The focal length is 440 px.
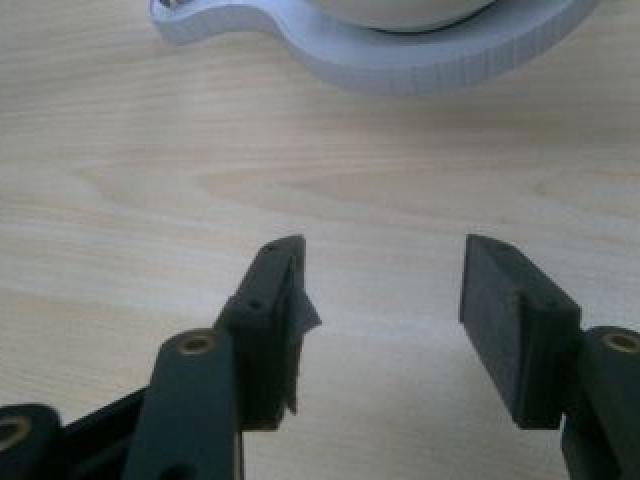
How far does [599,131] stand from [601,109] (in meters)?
0.011

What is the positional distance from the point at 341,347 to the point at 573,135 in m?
0.116

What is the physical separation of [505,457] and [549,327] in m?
0.071

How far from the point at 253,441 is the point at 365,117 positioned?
0.137 meters

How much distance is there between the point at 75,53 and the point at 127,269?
0.192m

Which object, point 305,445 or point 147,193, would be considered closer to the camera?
point 305,445

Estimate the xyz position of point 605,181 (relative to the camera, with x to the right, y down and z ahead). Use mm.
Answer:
(99, -21, 145)

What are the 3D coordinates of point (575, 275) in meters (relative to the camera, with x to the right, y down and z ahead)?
(0.082, 0.011, 0.135)

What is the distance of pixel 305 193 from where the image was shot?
0.607 ft

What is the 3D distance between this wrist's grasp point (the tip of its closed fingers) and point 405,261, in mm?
47

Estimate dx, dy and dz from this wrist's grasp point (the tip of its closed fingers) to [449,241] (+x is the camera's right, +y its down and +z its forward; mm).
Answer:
(31, -6, 42)

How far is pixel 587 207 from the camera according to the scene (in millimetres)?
143

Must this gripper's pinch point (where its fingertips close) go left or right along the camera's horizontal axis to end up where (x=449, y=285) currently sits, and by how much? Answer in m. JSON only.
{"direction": "right", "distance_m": 0.029}

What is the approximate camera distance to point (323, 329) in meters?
0.155

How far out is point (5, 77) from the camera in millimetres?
318

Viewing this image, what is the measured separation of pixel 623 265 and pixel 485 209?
0.154 feet

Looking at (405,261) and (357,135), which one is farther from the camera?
(357,135)

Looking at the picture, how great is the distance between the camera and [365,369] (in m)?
0.144

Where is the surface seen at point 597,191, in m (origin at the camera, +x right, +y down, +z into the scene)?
(0.096, -0.017, 0.144)

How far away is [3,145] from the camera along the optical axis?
27.8cm

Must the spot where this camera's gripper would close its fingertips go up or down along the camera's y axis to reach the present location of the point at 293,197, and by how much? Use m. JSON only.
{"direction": "up", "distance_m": 0.025}

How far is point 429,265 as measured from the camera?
0.153 m

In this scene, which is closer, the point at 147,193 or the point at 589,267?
the point at 589,267

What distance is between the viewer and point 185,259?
19.0 centimetres

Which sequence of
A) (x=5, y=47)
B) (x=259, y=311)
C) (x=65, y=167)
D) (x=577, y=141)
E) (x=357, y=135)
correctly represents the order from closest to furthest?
1. (x=259, y=311)
2. (x=577, y=141)
3. (x=357, y=135)
4. (x=65, y=167)
5. (x=5, y=47)

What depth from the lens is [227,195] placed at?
19.9 cm

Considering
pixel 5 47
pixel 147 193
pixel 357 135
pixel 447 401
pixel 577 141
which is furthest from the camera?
pixel 5 47
